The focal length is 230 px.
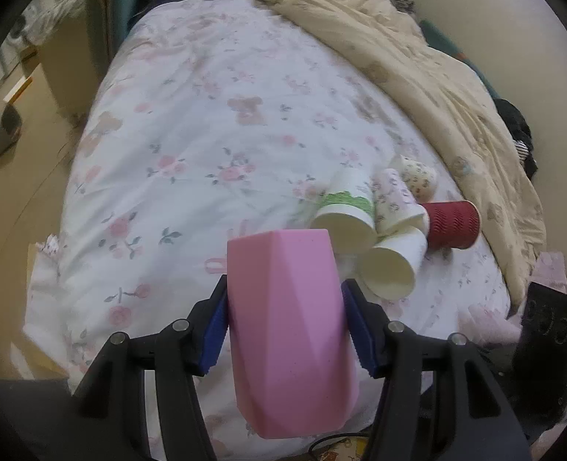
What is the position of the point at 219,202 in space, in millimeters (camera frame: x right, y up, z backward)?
(-65, 29, -224)

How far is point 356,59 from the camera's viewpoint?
39.5 centimetres

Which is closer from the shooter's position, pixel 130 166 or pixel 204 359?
pixel 204 359

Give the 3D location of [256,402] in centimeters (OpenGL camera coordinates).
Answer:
(-1.2, -7.2, -7.4)

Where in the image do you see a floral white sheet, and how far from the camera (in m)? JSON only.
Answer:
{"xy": [213, 117], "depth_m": 0.251}

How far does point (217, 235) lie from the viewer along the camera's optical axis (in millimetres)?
212

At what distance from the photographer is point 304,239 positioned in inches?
3.78

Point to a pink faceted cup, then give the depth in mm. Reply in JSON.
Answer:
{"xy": [290, 331], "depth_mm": 80}

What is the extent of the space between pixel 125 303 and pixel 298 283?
154 millimetres

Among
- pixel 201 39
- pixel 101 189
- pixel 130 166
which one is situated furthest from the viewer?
pixel 201 39

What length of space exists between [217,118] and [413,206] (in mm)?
264

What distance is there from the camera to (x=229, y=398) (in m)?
0.16

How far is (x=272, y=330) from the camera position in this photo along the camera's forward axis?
0.263ft

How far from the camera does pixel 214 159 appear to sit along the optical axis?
237 millimetres

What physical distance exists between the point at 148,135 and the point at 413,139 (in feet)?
1.51

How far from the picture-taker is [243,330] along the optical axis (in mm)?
86

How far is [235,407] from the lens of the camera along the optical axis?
15.5 cm

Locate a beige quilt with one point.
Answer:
[434,80]

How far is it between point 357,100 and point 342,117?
0.274ft

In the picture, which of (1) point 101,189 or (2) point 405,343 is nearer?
(2) point 405,343
